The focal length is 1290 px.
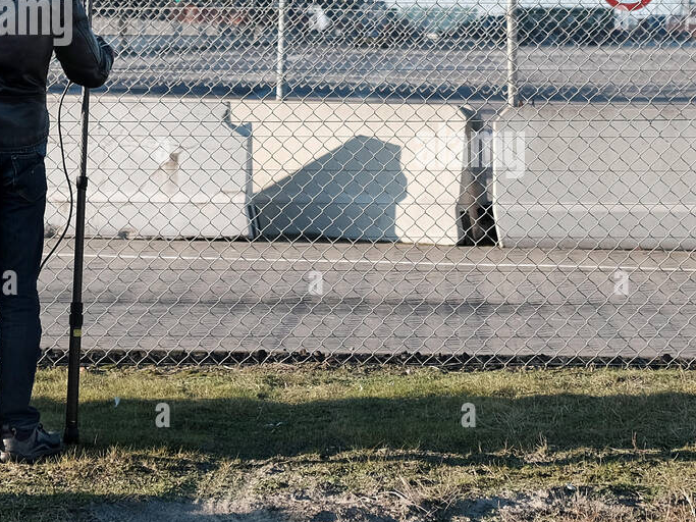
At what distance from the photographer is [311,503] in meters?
4.50

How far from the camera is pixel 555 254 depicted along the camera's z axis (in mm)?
9298

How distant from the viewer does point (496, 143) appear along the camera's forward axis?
938cm

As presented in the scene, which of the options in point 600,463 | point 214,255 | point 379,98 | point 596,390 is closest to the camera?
point 600,463

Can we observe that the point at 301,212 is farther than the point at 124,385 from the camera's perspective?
Yes

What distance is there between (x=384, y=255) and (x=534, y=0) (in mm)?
2119

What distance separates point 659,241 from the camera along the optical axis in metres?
9.18

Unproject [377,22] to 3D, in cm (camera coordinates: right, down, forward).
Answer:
(30, -248, 1340)

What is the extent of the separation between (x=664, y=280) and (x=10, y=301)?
4891 mm

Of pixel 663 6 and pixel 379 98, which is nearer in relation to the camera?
pixel 663 6

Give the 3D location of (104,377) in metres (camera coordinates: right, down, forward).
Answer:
(-1.10, 0.53, 6.03)

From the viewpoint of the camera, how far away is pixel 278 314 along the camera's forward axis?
7.54m

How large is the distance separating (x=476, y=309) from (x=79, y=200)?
330 centimetres

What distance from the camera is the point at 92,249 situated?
9.41m

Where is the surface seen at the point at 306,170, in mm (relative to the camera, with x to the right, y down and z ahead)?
(-318, -692, 9927)

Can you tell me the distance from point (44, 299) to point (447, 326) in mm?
2449

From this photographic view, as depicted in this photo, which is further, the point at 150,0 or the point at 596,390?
the point at 150,0

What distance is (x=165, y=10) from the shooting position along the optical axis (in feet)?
51.9

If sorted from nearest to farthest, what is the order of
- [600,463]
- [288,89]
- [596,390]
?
[600,463] < [596,390] < [288,89]

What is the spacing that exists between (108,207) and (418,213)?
2311 millimetres

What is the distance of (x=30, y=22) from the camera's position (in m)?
4.57

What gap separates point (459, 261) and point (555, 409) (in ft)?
11.8

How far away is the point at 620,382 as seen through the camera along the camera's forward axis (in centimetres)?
595
